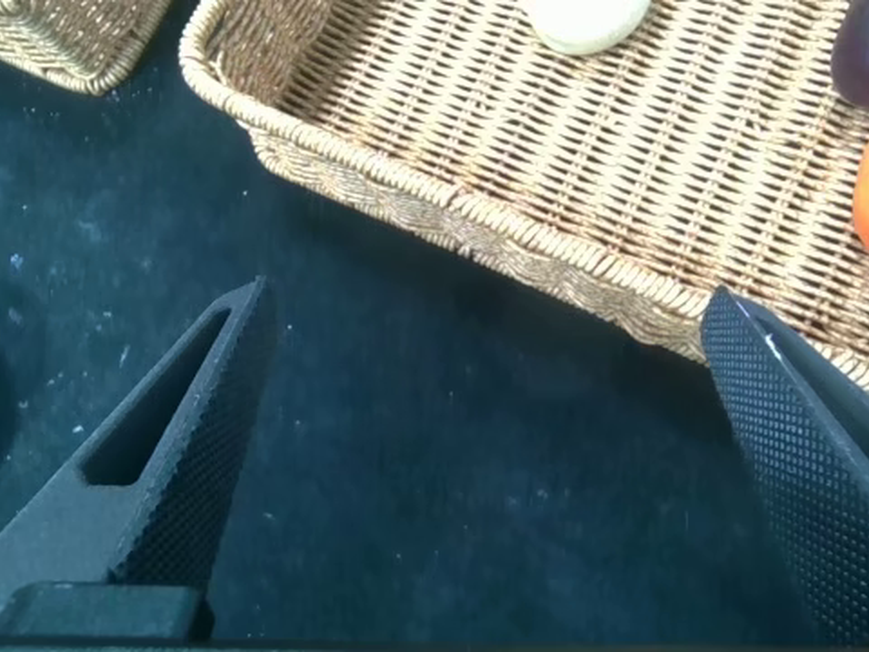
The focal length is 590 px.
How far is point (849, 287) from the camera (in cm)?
23.7
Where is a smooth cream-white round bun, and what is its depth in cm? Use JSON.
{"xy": [580, 26], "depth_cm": 25.4}
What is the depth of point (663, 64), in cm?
26.8
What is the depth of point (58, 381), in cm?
28.8
